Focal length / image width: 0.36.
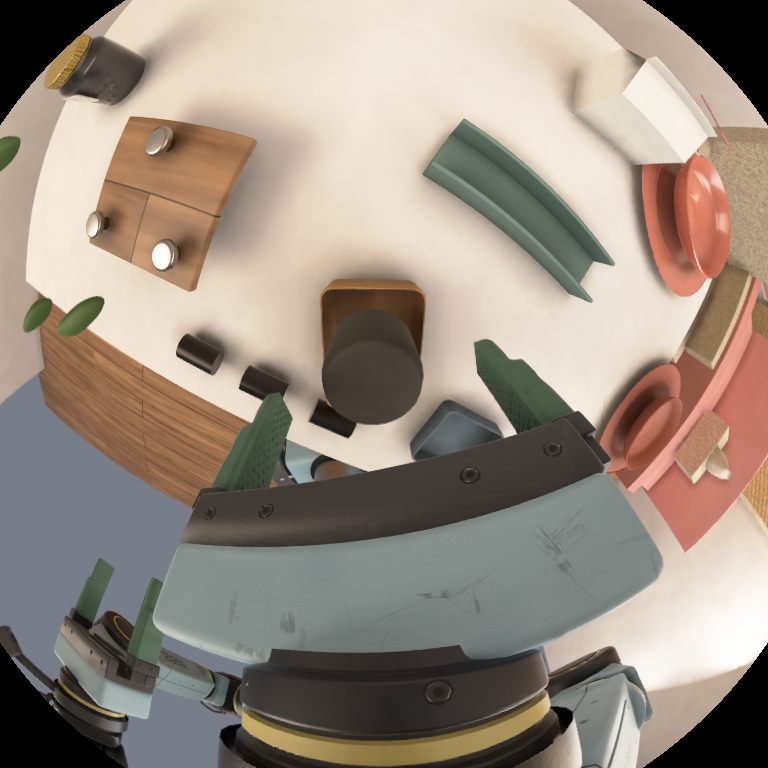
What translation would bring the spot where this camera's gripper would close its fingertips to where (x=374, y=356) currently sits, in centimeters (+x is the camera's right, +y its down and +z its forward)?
(-0.2, -1.6, 1.5)

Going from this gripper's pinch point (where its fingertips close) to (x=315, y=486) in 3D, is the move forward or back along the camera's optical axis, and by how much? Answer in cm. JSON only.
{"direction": "back", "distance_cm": 8.7}

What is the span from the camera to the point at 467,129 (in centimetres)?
16.4

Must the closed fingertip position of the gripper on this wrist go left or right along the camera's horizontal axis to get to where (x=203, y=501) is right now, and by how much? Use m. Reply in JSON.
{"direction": "left", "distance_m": 0.052}

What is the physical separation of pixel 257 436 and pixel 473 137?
0.944ft

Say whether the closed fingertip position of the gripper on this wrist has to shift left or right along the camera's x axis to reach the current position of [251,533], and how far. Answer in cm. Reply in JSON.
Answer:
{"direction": "left", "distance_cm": 2.9}

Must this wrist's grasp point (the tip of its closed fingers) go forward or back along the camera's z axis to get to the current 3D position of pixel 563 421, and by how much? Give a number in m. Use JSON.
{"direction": "back", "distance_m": 0.092}

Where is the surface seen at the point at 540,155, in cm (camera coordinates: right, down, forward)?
(17.0, -24.8, 19.6)

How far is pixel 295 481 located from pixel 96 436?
186.6 cm

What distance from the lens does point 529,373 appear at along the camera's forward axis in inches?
4.09

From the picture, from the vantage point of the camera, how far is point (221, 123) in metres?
0.17

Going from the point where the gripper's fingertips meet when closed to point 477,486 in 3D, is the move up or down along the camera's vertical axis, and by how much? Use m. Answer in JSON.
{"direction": "down", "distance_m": 0.023}

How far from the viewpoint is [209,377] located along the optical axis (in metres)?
0.31

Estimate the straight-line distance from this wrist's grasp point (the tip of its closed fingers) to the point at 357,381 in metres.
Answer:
0.03

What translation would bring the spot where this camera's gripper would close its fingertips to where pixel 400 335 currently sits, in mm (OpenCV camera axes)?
(14, -30, 25)

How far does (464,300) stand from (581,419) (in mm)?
234

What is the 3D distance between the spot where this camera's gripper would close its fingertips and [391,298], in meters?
0.15

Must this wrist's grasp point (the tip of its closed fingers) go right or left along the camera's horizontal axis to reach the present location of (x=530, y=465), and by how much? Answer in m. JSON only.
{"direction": "right", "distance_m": 0.036}

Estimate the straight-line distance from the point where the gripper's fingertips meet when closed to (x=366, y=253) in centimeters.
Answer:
16.4

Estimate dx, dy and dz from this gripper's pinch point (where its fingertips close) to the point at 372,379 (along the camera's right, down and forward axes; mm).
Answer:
(-4, -2, 23)
